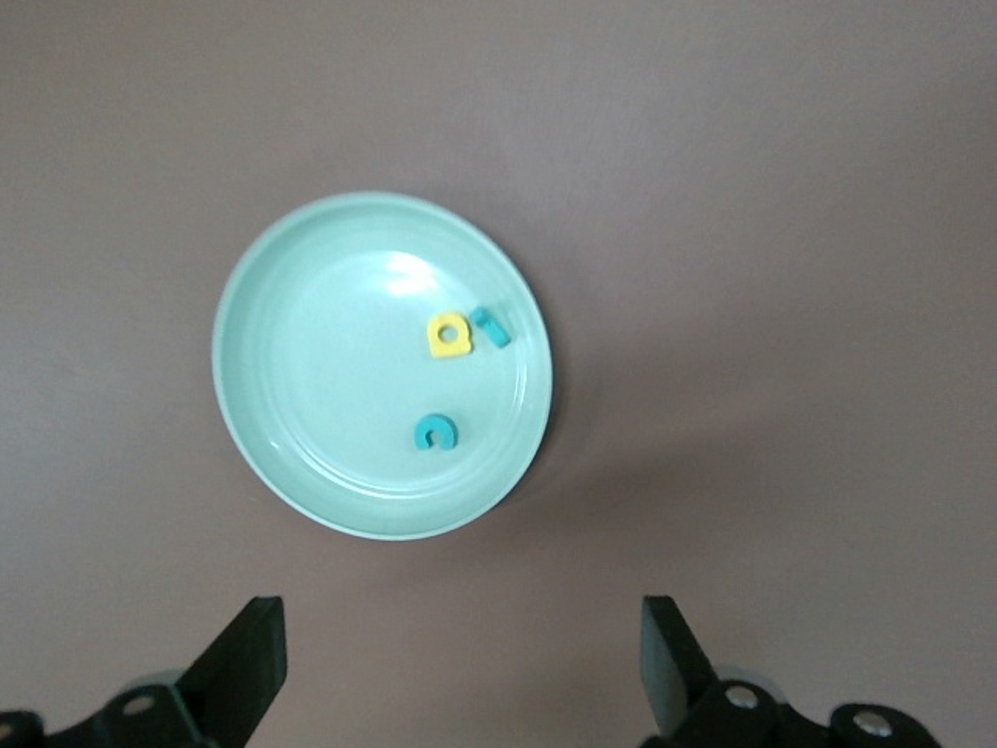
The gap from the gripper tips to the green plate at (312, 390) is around 236 mm.
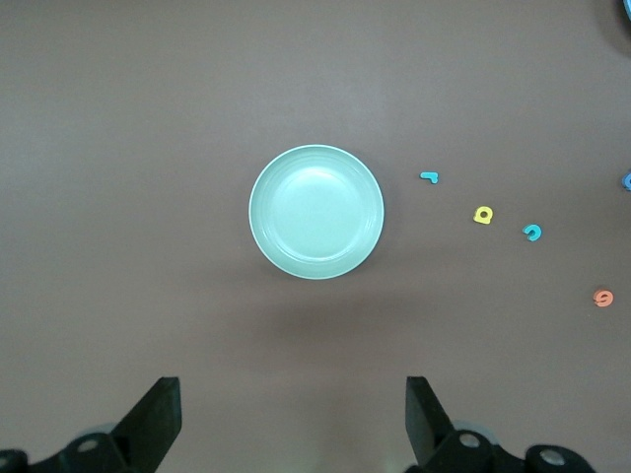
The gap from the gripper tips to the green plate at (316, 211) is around 425 mm.
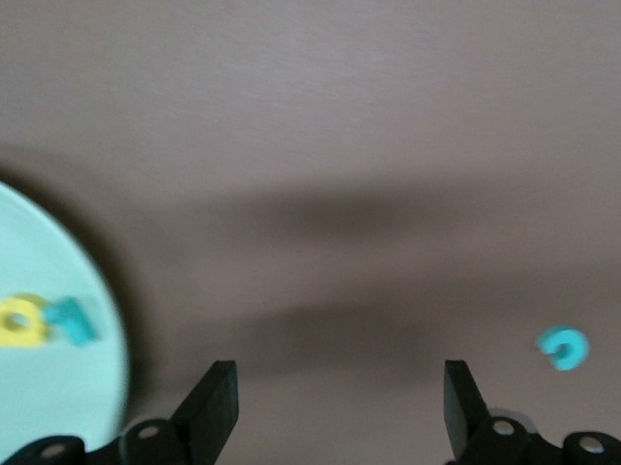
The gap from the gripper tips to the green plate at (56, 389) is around 161 mm.
